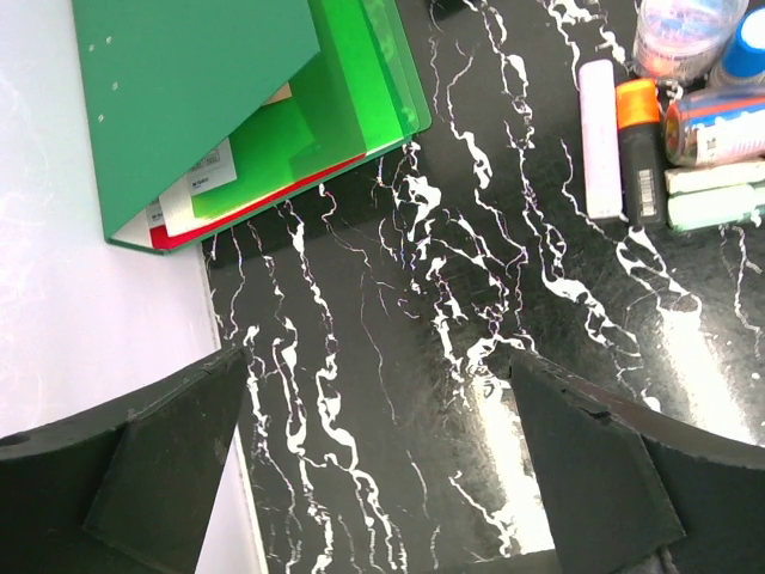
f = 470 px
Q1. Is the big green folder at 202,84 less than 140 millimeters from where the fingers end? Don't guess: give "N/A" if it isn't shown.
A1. no

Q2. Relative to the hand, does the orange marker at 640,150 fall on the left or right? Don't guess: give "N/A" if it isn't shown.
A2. right

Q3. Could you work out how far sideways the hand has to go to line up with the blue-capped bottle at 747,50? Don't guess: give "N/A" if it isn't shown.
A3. right: 218 millimeters

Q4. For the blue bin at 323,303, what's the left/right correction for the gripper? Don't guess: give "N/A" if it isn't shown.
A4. N/A

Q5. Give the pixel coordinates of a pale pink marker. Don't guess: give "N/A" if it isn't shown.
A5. 598,138

